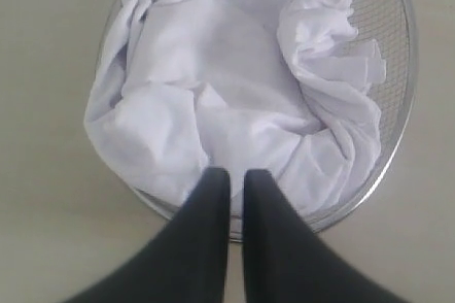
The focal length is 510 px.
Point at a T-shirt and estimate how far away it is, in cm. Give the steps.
Location: (238, 61)
Edge pixels: (112, 14), (413, 86)
Span in pixels = sqrt((413 - 112)^2 + (86 - 14)^2) = 309 px
True span: about 21.5 cm
Depth = focal length * true span / span in pixels = 510 * 21.5 / 309 = 35.5 cm
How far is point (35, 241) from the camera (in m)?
0.325
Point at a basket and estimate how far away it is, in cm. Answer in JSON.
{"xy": [396, 61], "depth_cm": 38.8}
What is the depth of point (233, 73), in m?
0.337
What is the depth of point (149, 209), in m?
0.345
